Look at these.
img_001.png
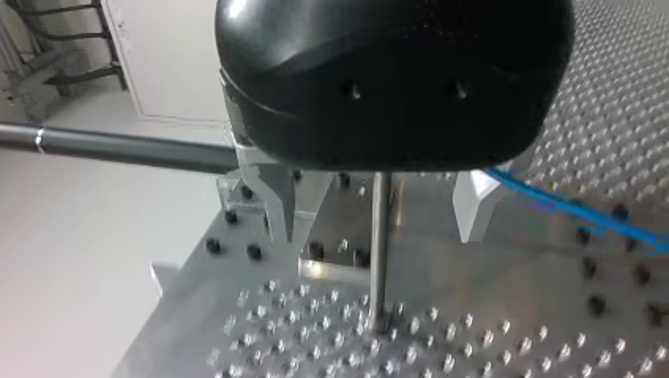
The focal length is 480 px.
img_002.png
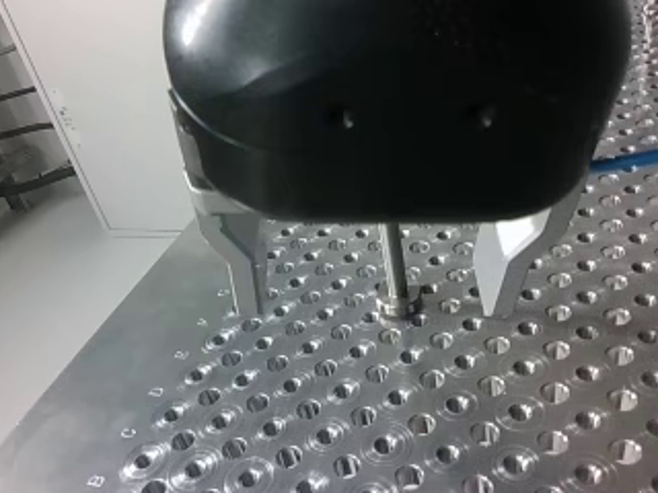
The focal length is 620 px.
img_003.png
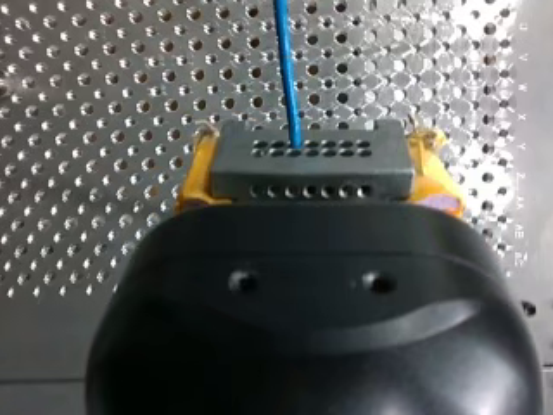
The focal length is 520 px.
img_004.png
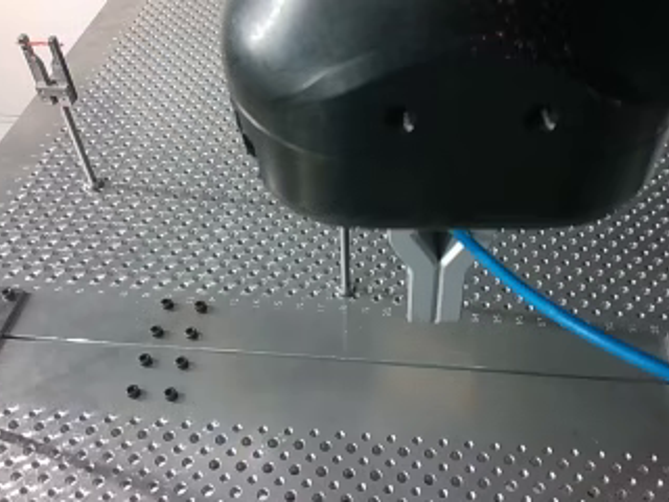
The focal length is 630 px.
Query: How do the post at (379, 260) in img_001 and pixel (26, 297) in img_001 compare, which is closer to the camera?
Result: The post at (379, 260) in img_001
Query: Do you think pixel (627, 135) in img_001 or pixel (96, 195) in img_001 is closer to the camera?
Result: Pixel (627, 135) in img_001
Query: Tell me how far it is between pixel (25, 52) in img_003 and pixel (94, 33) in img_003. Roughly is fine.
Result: 5 centimetres
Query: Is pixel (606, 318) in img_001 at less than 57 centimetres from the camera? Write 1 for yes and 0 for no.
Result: 1
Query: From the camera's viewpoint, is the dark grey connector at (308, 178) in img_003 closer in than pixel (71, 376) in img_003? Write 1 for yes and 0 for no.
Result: 1
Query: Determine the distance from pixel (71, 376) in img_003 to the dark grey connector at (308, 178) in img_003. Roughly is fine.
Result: 35 centimetres
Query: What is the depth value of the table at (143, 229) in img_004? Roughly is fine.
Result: 66 centimetres
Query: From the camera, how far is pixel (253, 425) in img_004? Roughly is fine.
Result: 50 centimetres
